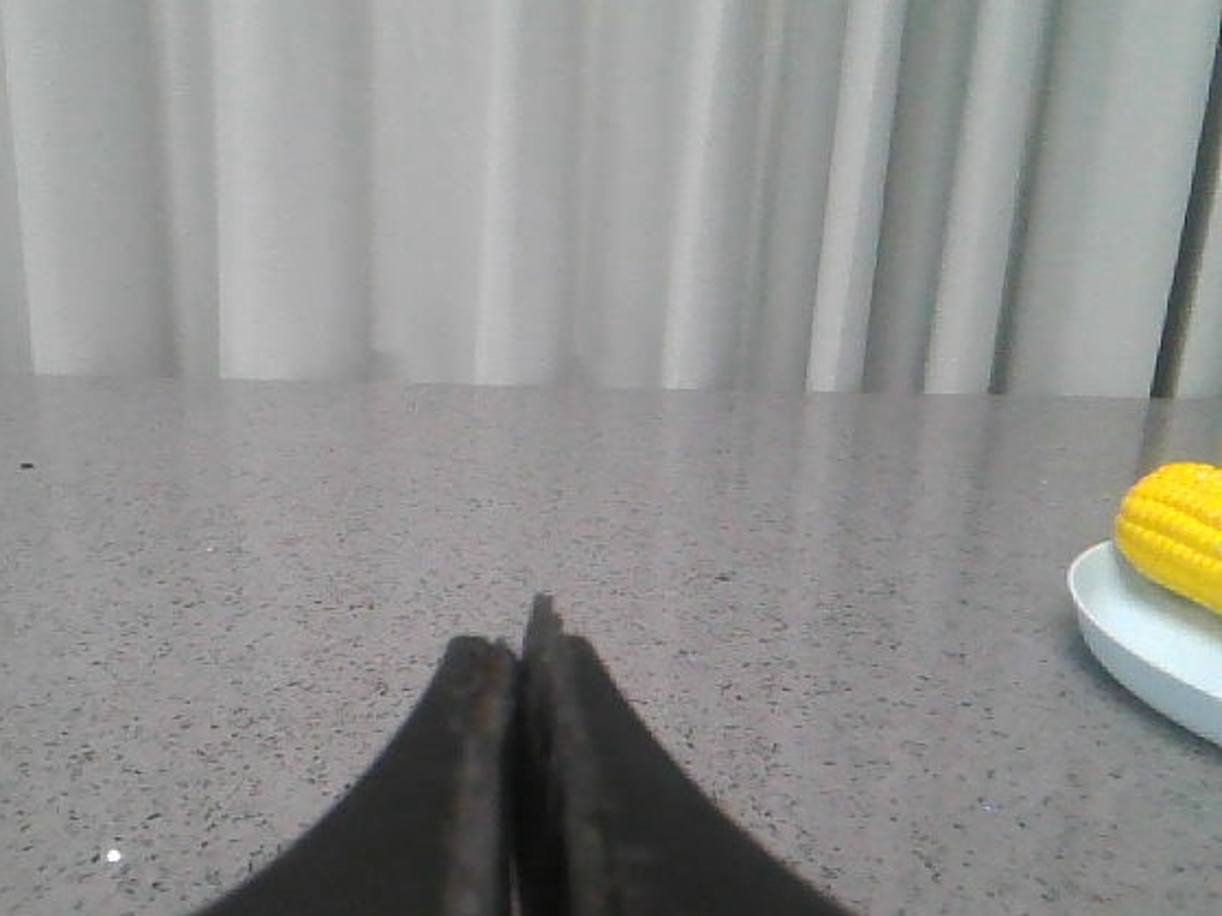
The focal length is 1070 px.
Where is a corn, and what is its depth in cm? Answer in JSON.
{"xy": [1170, 510], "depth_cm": 39.0}
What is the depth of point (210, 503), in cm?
50.4
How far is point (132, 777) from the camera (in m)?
0.292
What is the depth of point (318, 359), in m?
0.747
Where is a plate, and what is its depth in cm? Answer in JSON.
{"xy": [1161, 619], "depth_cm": 39.6}
